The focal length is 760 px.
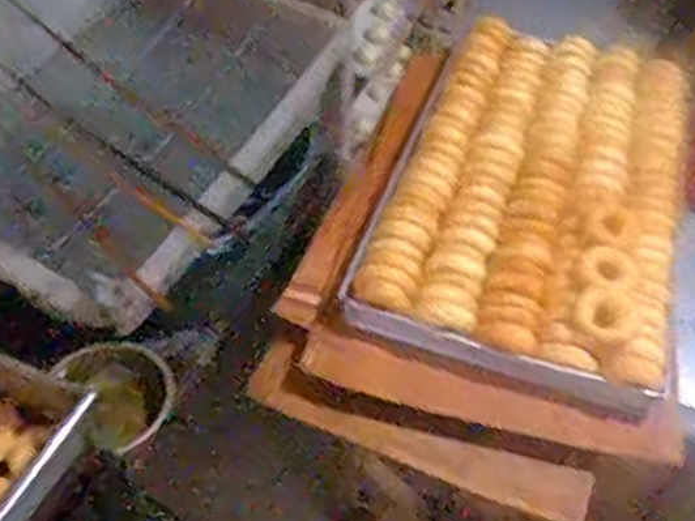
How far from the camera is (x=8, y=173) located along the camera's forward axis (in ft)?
3.337

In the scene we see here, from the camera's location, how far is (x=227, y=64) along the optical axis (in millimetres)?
1270

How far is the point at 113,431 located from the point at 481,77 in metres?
0.729

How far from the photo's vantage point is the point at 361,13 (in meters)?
1.580

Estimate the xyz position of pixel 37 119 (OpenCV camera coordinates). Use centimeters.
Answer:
(-42.8, -19.5, 105.2)

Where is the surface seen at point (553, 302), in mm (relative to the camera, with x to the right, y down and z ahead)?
(241, 49, 893)

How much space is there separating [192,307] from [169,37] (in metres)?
0.523

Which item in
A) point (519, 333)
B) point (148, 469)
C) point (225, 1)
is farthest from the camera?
point (225, 1)

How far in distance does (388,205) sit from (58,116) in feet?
1.594

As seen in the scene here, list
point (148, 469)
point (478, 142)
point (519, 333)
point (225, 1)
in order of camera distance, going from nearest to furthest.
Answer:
point (519, 333)
point (148, 469)
point (478, 142)
point (225, 1)

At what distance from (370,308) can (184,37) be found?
0.646 metres

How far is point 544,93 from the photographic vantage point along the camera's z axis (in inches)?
45.08

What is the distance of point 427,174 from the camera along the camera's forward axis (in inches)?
39.98

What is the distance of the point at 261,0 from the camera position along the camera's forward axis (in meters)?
1.259

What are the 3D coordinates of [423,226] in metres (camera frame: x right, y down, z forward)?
(0.096, -0.043, 0.959)

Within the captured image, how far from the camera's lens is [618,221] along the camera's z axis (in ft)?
3.089

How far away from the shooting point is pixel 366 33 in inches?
65.07

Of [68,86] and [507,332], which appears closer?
[507,332]

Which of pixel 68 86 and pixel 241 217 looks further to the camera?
pixel 68 86

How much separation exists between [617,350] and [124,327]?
588 mm

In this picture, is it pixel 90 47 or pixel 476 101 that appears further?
pixel 90 47

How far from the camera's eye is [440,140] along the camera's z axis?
106.0cm

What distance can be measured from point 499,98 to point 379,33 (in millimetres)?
598
